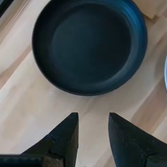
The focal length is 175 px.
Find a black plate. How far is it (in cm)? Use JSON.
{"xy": [89, 41], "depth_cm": 31.6}
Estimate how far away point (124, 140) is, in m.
0.079
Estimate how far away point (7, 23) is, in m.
0.344
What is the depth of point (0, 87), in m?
0.333
